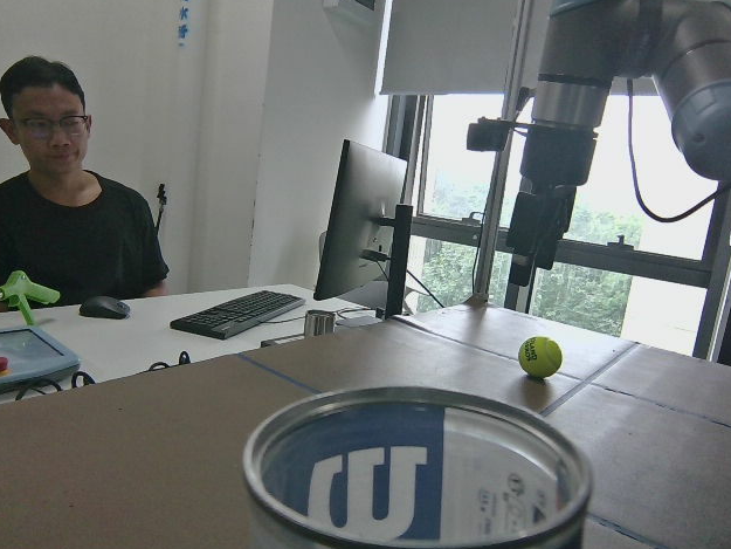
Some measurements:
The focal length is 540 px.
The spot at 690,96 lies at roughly 47.3cm from the camera.
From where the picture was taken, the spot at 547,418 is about 71.1cm away.
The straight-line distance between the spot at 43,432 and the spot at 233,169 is 210.8cm.
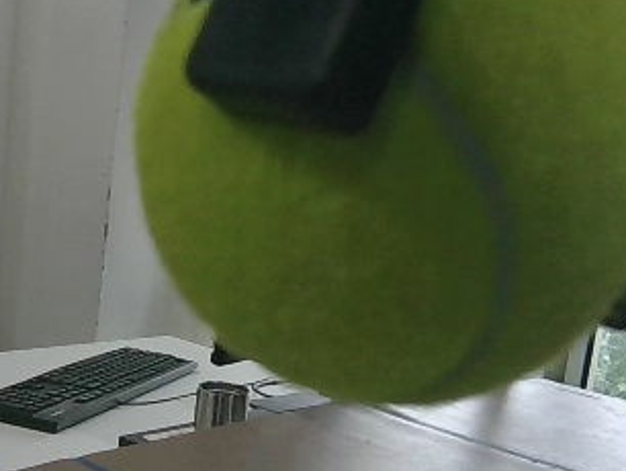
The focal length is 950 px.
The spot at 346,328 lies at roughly 12.6cm from the camera.
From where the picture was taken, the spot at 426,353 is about 13.0cm away.
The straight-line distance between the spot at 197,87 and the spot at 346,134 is 2.2cm.
